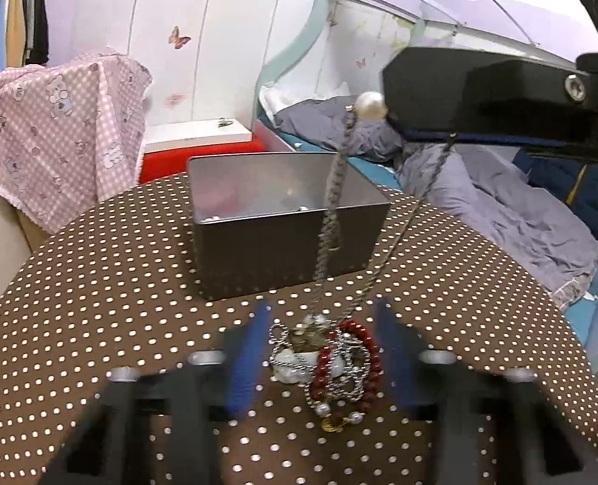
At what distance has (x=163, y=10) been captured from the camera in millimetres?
969

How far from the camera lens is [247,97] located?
60.13 inches

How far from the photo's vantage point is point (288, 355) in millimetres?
163

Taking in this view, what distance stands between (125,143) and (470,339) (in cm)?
122.9

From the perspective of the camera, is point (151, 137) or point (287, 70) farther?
point (287, 70)

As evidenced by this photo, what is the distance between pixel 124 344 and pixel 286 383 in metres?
0.106

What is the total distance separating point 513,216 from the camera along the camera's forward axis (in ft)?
2.671

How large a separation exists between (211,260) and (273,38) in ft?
5.449

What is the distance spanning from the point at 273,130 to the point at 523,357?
146.3cm

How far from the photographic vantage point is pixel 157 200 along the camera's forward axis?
27.8 centimetres

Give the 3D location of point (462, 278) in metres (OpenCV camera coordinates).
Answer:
(0.162, 0.038, 0.252)

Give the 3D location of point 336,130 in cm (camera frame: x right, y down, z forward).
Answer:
(16.9, -51.9, 125.1)

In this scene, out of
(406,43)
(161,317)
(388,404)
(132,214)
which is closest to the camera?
(388,404)

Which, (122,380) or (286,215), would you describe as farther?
(286,215)

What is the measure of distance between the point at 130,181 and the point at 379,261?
0.828 meters

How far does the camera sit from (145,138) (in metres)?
1.166

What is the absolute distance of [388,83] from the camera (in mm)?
48

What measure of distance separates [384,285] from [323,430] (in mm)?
134

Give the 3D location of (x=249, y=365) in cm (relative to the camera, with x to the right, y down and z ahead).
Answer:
(-1.6, 3.8, 8.3)

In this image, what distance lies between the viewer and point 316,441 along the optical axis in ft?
0.420

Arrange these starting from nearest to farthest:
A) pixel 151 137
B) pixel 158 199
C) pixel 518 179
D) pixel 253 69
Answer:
pixel 158 199 < pixel 518 179 < pixel 151 137 < pixel 253 69

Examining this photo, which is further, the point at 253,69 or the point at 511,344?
the point at 253,69

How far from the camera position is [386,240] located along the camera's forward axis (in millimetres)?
282
